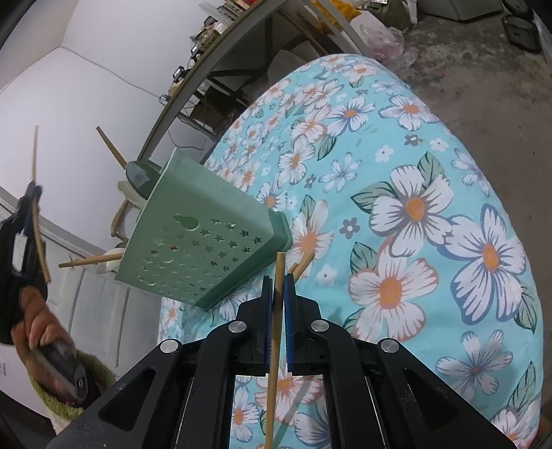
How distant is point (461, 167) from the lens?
0.397 ft

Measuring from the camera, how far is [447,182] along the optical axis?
122 millimetres

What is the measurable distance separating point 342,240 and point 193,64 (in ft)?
4.790

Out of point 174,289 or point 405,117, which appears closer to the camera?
point 405,117

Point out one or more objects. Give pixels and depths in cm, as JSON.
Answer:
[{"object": "floral-clothed bench", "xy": [456, 208], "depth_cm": 11.2}]

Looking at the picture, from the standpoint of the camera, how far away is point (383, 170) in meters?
0.168

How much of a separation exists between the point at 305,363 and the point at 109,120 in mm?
2228

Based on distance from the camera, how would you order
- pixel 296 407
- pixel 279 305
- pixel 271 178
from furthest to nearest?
pixel 271 178, pixel 296 407, pixel 279 305

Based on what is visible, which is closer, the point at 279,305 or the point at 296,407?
the point at 279,305

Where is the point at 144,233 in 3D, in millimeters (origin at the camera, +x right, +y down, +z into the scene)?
(-124, 8, 183)

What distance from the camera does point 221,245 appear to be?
21.5cm

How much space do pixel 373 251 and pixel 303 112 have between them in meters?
0.253

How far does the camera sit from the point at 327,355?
0.212 feet

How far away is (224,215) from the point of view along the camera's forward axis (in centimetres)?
19.1

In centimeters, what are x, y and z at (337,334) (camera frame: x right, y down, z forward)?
(2.2, 4.0, 7.2)

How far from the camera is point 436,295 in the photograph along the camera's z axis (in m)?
0.104

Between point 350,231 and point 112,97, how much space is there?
245.2cm

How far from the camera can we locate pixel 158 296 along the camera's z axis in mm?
1553
